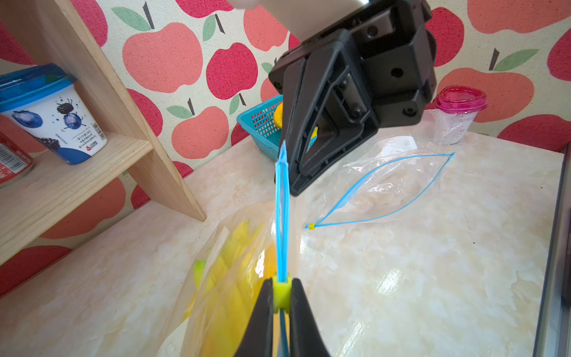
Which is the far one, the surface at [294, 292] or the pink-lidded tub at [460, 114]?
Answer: the pink-lidded tub at [460, 114]
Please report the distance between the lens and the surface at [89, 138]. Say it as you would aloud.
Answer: thirty-one centimetres
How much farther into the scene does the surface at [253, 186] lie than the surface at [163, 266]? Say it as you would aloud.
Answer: twelve centimetres
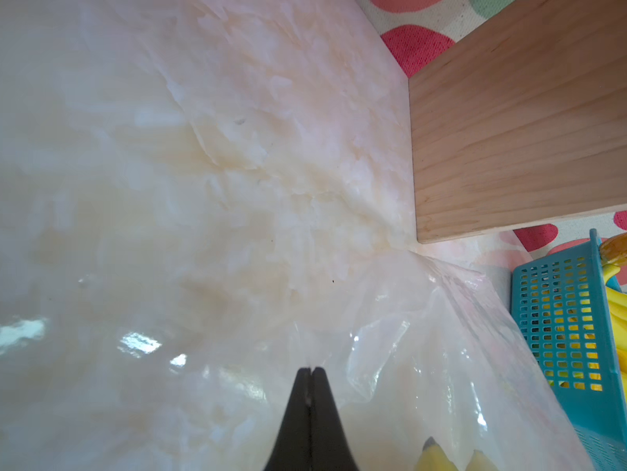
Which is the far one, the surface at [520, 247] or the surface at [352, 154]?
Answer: the surface at [520, 247]
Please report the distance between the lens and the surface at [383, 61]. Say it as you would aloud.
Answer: thirty centimetres
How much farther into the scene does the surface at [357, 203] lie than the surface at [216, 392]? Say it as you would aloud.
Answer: nine centimetres
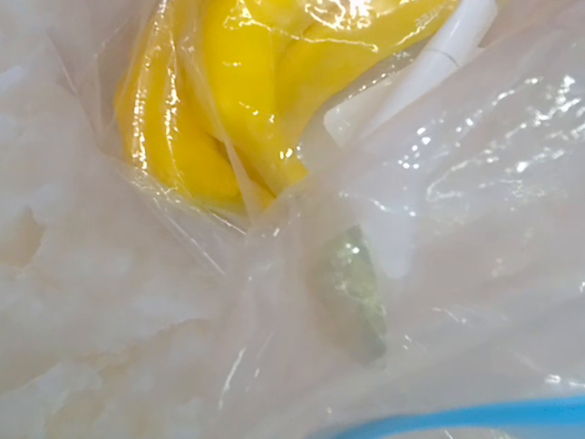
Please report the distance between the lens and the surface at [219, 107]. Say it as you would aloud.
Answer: nineteen centimetres
